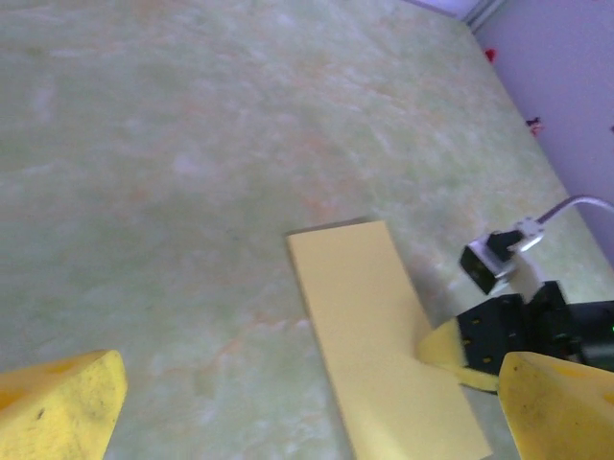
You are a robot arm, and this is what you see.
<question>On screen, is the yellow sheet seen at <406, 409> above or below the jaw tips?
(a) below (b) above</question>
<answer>a</answer>
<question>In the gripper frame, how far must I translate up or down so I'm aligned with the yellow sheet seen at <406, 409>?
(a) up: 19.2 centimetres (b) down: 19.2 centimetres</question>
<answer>b</answer>
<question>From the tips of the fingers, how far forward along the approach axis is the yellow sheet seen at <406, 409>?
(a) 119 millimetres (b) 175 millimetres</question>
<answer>a</answer>
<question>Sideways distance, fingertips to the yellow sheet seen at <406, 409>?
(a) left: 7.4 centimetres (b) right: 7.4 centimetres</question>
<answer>b</answer>
